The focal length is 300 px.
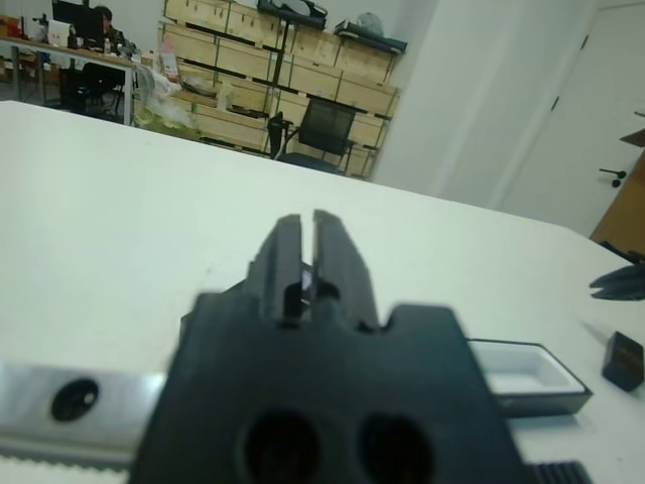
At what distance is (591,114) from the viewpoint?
2.231m

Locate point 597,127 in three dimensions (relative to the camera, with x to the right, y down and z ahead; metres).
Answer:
(2.186, -0.867, 2.162)

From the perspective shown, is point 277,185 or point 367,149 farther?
point 367,149

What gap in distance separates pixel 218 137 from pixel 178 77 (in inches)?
27.06

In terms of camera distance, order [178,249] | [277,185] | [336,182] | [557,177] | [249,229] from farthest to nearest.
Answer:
[557,177], [336,182], [277,185], [249,229], [178,249]

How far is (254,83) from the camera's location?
2.886m

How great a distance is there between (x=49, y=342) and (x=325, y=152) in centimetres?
275.4

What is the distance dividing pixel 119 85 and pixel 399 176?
3113 mm

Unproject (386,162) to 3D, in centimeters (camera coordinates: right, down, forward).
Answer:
(81.0, -79.9, 295.0)

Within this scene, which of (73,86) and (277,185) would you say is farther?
(73,86)

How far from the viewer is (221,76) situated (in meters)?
2.869

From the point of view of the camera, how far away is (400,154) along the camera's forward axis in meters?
2.911

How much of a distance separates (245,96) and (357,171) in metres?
1.340

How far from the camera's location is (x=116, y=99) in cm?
318.7

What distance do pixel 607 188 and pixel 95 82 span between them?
15.222ft

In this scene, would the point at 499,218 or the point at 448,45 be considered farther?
the point at 448,45

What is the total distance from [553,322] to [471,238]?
21.2 cm

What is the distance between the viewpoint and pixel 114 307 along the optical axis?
193mm

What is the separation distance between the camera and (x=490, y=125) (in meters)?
2.752

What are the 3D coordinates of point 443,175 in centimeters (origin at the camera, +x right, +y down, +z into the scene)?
(138.2, -67.1, 295.6)

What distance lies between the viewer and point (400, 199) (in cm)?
63.8

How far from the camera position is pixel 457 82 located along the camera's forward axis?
104.04 inches

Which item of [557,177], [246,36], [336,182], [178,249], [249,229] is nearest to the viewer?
[178,249]
